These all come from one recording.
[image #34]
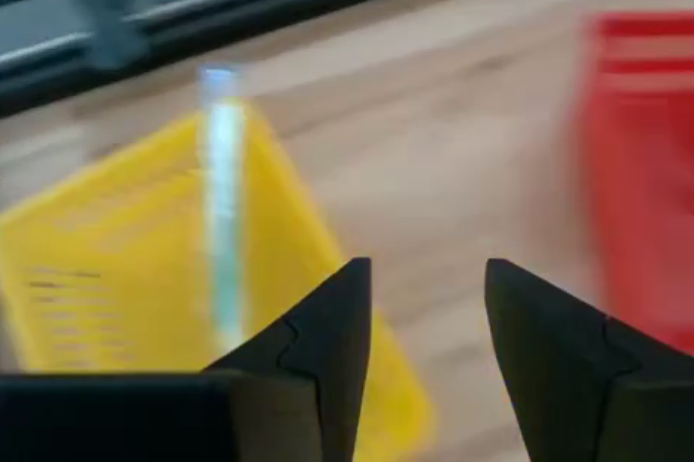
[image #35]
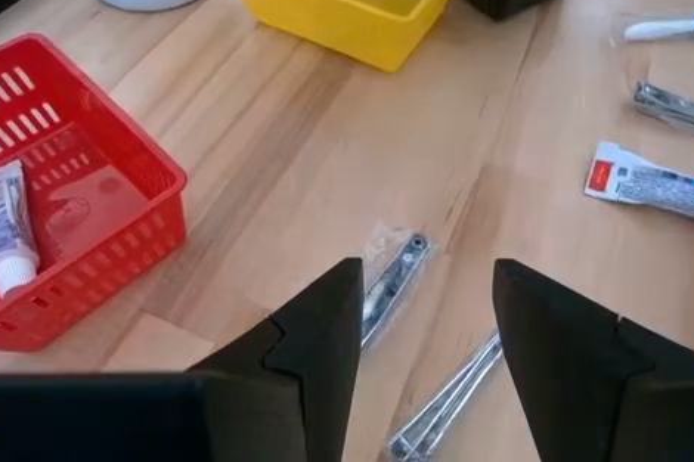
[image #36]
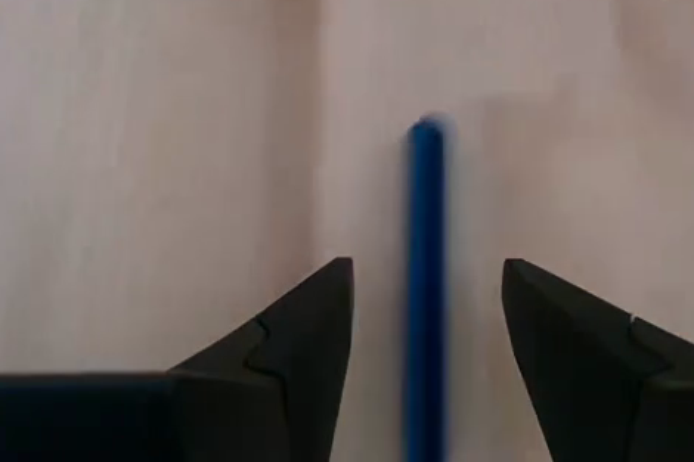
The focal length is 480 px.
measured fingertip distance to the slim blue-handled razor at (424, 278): 0.015 m
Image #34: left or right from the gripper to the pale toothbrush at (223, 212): left
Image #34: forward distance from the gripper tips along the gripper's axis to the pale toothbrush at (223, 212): 0.076 m
